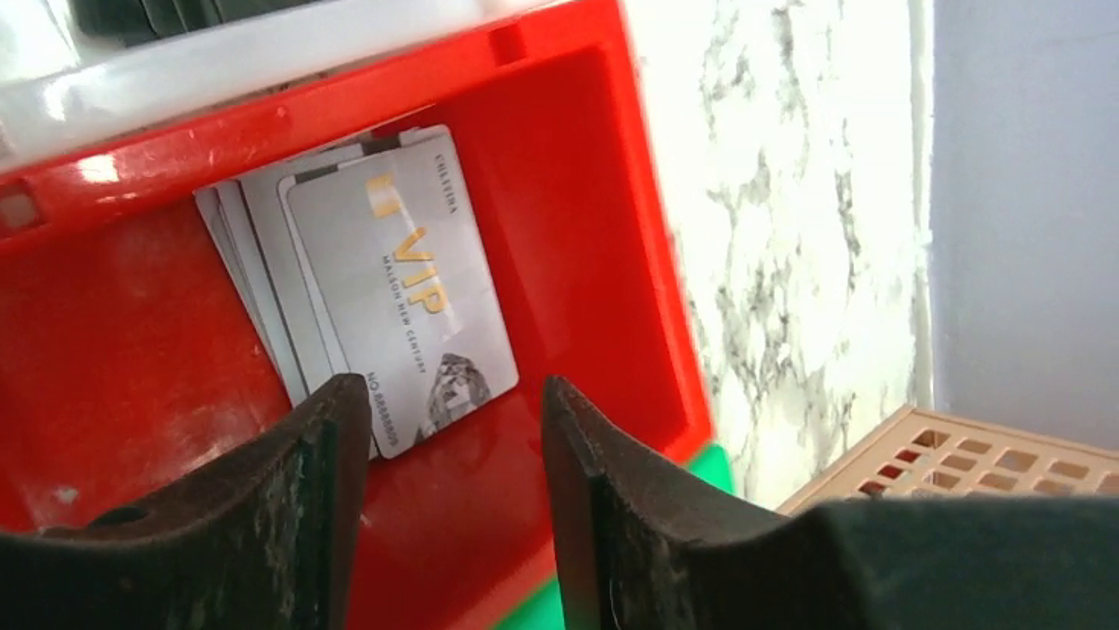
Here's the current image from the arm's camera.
Prompt: If a hook dragged the silvery grey card seen at (x=389, y=238) horizontally until it reached the nearer side edge of the picture, would it move right or left?
Response: left

Prompt: If the camera pans steadily, which direction, right or left, keeps the silvery grey card seen at (x=389, y=238) in view the longest?
Response: left

